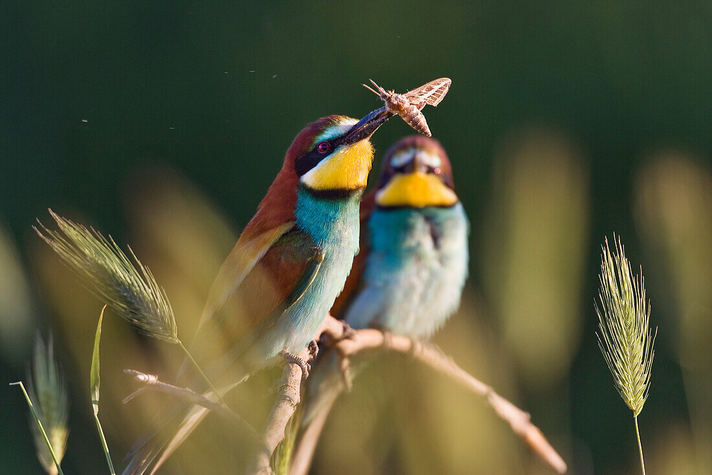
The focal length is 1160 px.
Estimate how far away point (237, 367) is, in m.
0.931
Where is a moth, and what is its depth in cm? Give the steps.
Pixel: (413, 101)
Endpoints: (364, 87), (442, 99)
Size in pixels = √((442 − 364)² + (99 − 87)²) = 79 px
True size ≈ 5.0 cm
Depth = focal length × true size / size in pixels = 1160 × 5.0 / 79 = 73.4 cm
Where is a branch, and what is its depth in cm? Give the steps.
Pixel: (182, 395)
Endpoints: (123, 370), (256, 432)
Size in pixels = √((256 − 123)² + (432 − 370)²) = 147 px
True size ≈ 8.2 cm
Depth = focal length × true size / size in pixels = 1160 × 8.2 / 147 = 64.7 cm
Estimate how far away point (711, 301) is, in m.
0.854
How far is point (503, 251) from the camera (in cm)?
81.9
